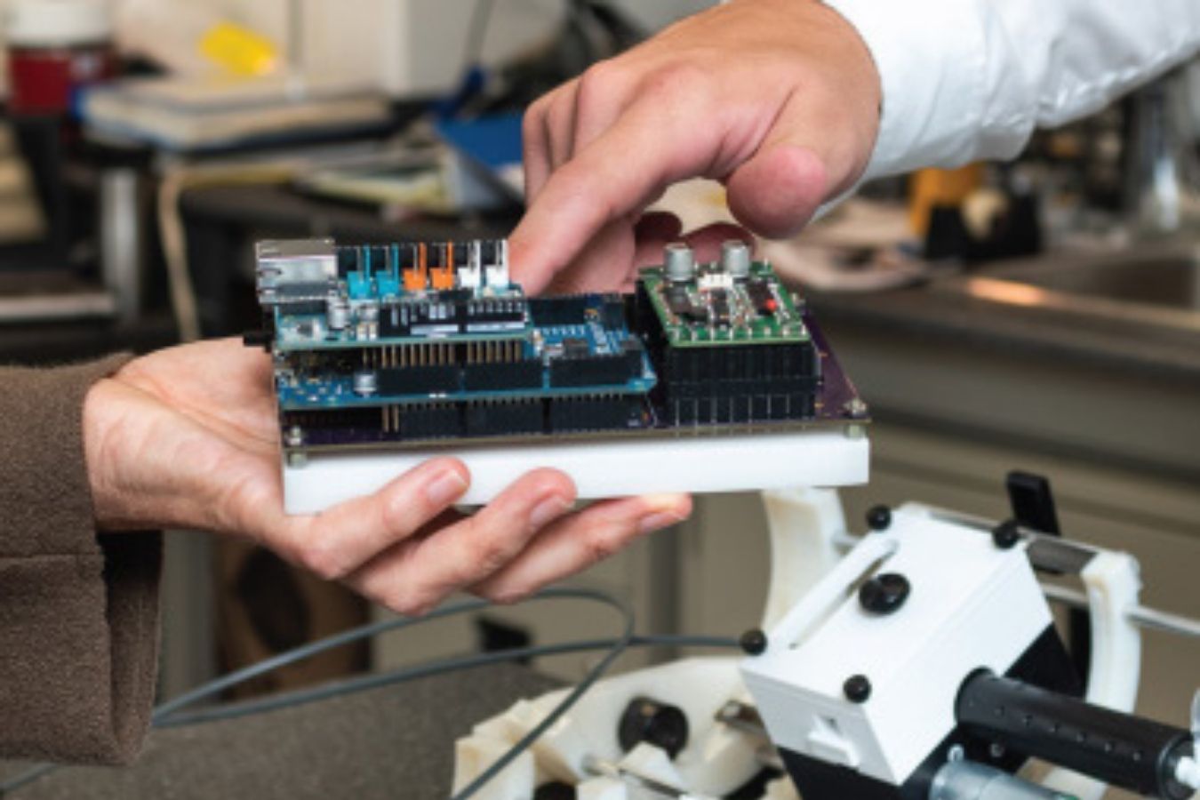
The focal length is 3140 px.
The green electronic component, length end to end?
1.7 in.
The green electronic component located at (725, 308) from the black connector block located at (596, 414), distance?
2.0 in.
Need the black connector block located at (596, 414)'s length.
1.0 in.
